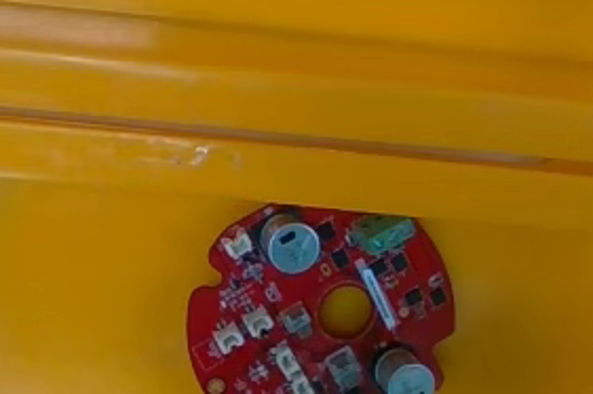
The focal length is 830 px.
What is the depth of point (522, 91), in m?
0.211
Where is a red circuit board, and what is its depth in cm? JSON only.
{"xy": [239, 371], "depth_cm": 27.5}
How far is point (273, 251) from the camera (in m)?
0.253
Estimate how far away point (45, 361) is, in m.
0.288
